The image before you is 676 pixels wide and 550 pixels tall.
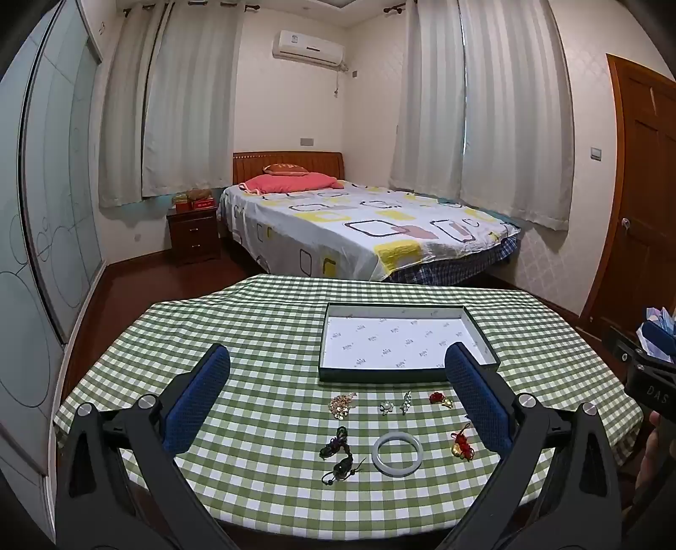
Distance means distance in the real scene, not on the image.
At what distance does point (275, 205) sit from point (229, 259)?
0.935m

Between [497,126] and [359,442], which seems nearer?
[359,442]

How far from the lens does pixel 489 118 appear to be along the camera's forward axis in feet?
4.763

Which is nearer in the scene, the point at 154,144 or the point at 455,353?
the point at 455,353

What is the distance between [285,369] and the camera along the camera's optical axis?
0.433 m

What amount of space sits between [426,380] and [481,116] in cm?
200.8

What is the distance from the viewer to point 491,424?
2.65 inches

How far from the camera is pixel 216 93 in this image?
1841 mm

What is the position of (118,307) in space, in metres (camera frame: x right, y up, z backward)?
(-1.585, -0.248, -1.377)

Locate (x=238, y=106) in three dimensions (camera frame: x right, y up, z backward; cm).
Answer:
(-101.3, 170.8, -214.3)

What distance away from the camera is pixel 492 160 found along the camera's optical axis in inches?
61.21

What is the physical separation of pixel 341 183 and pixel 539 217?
1886mm

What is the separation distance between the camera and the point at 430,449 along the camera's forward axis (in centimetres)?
28.4

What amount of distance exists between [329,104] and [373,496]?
341.8cm

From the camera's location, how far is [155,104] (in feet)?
4.968

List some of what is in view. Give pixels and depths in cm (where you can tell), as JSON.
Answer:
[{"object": "table", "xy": [253, 317], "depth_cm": 57.3}, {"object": "shallow dark-rimmed tray", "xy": [481, 339], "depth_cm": 47.3}, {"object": "dark cord pendant", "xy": [343, 467]}, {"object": "nightstand", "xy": [194, 235], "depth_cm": 201.3}, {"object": "pale jade bangle", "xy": [397, 455]}, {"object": "red tassel charm", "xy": [461, 444], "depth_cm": 28.1}]

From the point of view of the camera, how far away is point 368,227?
1.067 metres

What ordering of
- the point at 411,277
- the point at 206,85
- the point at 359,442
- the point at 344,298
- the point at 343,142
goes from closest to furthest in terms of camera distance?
the point at 359,442
the point at 344,298
the point at 411,277
the point at 206,85
the point at 343,142
